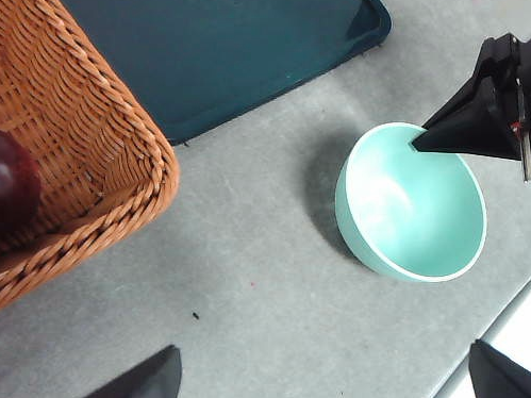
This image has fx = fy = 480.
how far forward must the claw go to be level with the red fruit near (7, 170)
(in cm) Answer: 13.5 centimeters
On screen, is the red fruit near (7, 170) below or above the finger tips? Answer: Above
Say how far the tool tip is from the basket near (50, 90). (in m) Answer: 0.264 meters
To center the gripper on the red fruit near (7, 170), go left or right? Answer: Left
